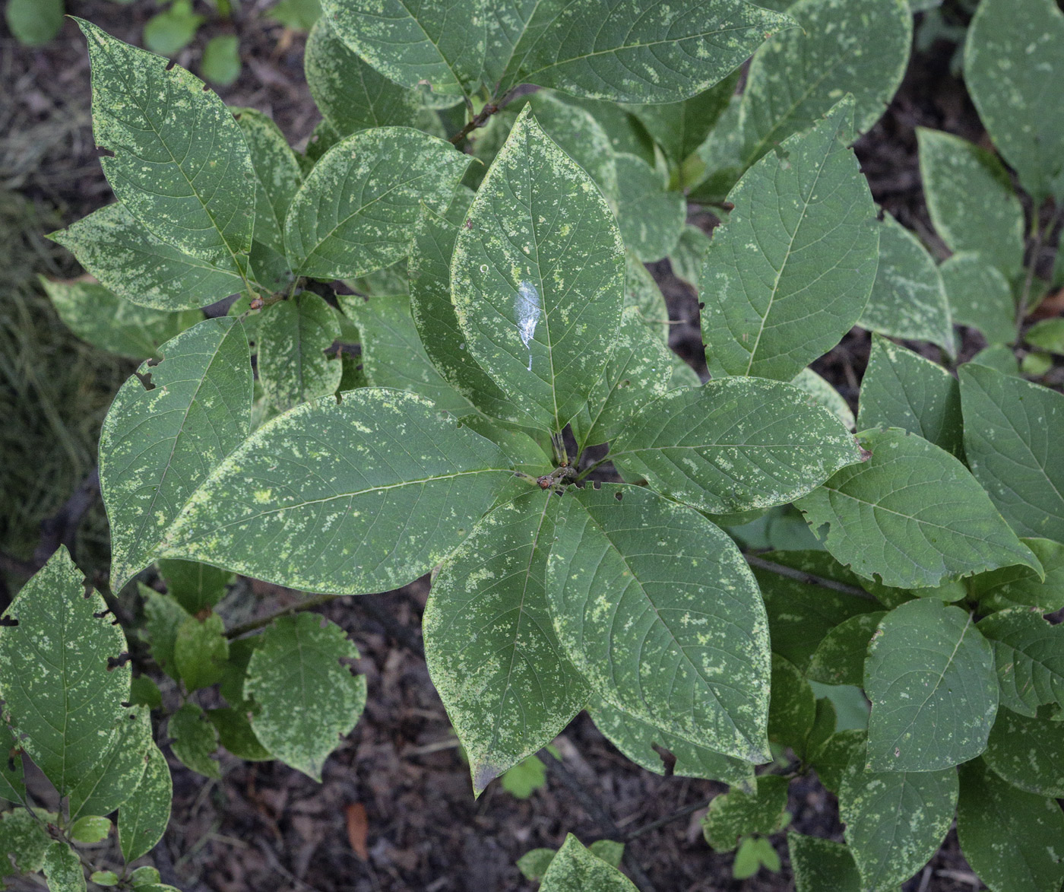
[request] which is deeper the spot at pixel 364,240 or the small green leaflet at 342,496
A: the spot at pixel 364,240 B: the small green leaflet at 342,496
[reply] A: the spot at pixel 364,240
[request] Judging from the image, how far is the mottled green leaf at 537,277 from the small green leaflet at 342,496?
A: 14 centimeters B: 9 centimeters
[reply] B: 9 centimeters
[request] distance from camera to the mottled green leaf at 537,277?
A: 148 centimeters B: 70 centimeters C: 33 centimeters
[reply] C: 33 centimeters
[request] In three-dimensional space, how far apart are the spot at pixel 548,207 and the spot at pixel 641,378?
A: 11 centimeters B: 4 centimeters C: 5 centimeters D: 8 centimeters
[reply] D: 8 centimeters
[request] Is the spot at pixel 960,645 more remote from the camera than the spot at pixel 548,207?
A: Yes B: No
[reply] A: Yes
